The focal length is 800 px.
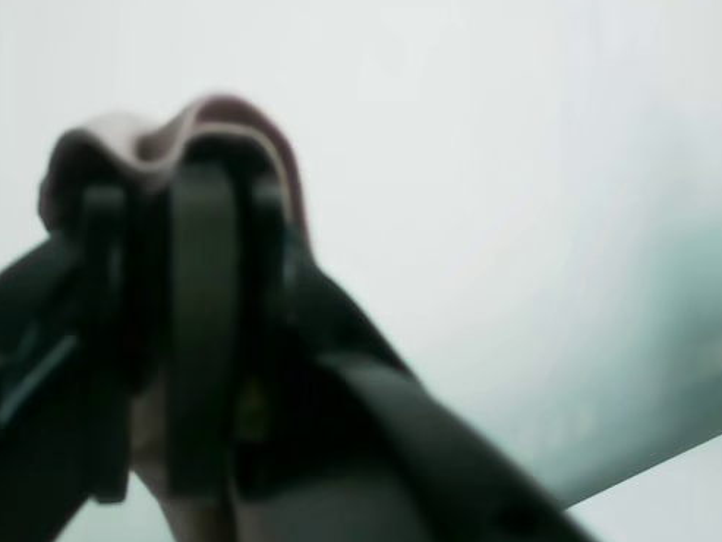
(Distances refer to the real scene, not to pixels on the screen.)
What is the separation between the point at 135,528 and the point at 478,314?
33.8 cm

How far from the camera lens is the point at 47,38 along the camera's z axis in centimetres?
51.2

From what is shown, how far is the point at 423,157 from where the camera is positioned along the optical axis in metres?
0.662

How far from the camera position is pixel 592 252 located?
756 mm

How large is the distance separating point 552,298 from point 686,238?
0.140m

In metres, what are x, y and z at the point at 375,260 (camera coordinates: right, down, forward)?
(0.007, -0.009, 0.664)

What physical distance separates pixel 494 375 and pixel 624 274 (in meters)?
0.148

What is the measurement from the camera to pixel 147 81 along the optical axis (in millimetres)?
548

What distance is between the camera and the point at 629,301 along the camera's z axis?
787 mm

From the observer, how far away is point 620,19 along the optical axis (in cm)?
70.8

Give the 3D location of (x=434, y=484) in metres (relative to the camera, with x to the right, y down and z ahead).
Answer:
(0.005, 0.018, 0.069)

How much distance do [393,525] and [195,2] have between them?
538mm

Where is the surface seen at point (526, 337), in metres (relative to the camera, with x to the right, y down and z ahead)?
(0.137, 0.058, 0.749)

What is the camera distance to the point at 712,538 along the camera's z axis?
67.3 centimetres

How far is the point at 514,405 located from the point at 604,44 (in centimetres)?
31.5

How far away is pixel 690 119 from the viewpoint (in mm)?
764

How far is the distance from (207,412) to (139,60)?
495mm

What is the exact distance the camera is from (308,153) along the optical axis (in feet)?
2.020
